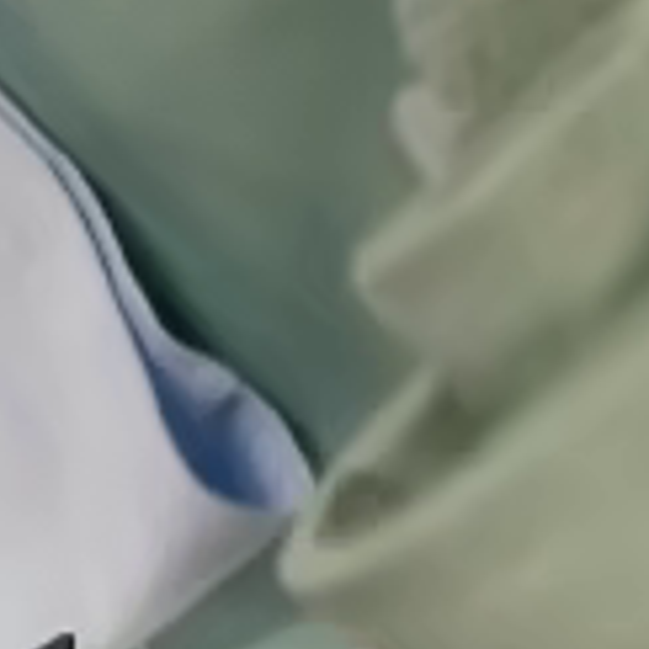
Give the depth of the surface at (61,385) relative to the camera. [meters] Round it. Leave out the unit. 0.22
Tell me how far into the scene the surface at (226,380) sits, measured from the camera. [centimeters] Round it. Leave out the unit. 19
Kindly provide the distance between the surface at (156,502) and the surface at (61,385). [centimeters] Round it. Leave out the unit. 3
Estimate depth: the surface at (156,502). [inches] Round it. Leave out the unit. 8
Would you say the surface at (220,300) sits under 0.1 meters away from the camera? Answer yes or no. no
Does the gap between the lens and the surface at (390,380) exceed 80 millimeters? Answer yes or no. yes
